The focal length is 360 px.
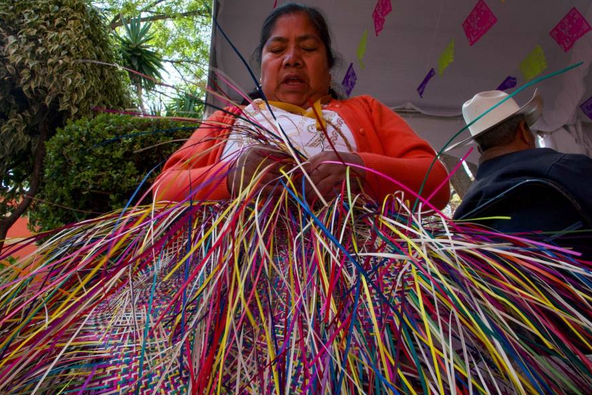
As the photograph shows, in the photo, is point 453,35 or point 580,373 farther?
point 453,35

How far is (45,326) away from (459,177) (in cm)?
377

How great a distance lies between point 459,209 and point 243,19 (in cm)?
190

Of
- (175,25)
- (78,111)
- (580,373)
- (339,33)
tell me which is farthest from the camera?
(175,25)

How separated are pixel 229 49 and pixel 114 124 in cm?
100

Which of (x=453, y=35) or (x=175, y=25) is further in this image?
(x=175, y=25)

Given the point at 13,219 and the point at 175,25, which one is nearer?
the point at 13,219

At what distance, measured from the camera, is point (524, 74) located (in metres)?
2.77

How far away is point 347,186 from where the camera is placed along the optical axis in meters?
0.60

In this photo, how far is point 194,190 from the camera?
25.0 inches

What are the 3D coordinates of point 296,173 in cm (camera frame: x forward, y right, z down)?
(65, 0, -4)

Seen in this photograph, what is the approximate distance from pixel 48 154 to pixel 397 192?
1.55 meters

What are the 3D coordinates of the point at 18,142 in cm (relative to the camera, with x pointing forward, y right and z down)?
(206, -157, -31)

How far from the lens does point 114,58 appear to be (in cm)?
261

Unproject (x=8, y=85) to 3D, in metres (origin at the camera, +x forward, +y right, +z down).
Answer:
(2.11, -1.66, -0.65)

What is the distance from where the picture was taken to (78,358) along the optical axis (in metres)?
0.45

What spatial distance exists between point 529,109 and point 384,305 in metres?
1.16

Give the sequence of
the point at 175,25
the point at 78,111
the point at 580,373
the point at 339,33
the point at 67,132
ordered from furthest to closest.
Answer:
the point at 175,25
the point at 339,33
the point at 78,111
the point at 67,132
the point at 580,373

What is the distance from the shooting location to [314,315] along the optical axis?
0.45 m

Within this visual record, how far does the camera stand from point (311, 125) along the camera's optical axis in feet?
2.97

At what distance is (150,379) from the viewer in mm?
436

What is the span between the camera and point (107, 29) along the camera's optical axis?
2477mm

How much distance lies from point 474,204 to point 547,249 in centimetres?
59
